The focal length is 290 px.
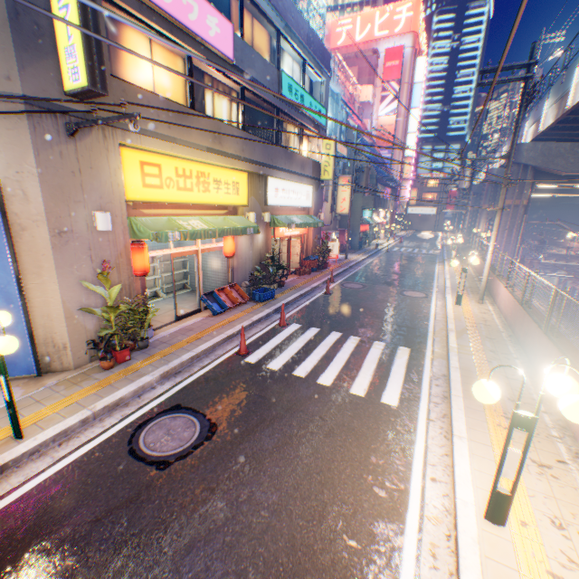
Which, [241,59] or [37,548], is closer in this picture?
[37,548]

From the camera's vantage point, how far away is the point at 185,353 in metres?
7.94

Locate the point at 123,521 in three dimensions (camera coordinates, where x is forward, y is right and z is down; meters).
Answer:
(3.88, -2.23, 3.11)

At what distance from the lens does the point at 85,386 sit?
6359 millimetres

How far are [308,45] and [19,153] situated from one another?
48.3ft

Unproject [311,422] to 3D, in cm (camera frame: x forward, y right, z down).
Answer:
(579, 44, 267)

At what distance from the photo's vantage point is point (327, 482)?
14.9ft

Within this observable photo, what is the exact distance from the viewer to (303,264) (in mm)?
18609

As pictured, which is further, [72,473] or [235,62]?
[235,62]

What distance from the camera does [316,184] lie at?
1831cm

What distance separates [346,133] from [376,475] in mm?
28574

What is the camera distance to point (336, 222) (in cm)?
2859

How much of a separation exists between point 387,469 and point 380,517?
2.77ft

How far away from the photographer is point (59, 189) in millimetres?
6172

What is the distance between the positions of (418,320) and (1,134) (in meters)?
12.8

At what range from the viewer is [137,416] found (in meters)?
5.81

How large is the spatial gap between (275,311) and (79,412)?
7.27m

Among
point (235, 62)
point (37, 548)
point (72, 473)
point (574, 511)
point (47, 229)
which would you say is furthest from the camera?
point (235, 62)

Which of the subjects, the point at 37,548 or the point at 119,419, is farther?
the point at 119,419

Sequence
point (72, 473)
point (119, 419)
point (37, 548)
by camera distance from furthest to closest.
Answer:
point (119, 419) → point (72, 473) → point (37, 548)

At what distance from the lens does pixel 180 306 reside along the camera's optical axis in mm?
11656

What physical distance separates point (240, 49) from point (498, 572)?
14.5m

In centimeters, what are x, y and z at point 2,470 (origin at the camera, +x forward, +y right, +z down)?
(445, -441, 279)
